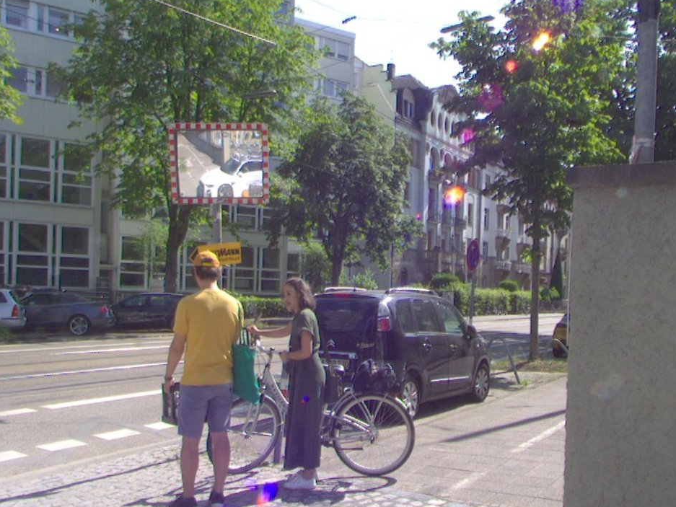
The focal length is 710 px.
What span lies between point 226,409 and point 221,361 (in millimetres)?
342

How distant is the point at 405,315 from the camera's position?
8935 millimetres

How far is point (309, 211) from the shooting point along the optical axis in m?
41.8

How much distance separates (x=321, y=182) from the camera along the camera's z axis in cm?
3678

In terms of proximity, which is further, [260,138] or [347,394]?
[260,138]

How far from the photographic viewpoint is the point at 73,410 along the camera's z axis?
8897 mm

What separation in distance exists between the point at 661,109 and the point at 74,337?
21085 millimetres

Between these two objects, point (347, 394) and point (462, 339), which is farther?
point (462, 339)

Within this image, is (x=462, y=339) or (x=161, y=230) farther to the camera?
(x=161, y=230)

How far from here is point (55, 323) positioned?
23.0 m

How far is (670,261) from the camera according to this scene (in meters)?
2.61

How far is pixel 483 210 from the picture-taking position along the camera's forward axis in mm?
75643

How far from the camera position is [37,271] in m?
32.4

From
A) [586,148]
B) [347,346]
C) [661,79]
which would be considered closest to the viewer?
[661,79]

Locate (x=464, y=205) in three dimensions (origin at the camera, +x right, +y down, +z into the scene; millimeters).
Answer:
(12615, -4460, 70282)

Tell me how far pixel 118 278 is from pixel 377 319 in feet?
105

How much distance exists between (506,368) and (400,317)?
24.7 feet

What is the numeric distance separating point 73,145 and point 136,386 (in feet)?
86.1

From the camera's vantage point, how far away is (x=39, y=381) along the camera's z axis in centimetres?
1146

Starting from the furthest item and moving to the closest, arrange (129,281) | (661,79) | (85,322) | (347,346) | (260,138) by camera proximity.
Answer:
(129,281)
(85,322)
(347,346)
(260,138)
(661,79)

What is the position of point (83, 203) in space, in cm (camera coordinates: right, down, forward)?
(-1194, -224, 3378)

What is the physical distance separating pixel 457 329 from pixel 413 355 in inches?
67.1

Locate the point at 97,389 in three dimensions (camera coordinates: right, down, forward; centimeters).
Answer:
(-363, 198, 1069)
